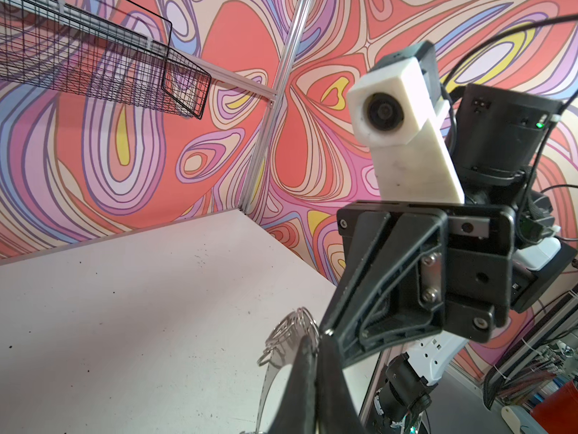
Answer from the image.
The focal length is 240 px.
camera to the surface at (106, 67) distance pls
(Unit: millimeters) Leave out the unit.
521

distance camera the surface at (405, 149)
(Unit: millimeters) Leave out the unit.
137

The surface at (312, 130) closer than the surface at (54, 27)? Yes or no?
No.

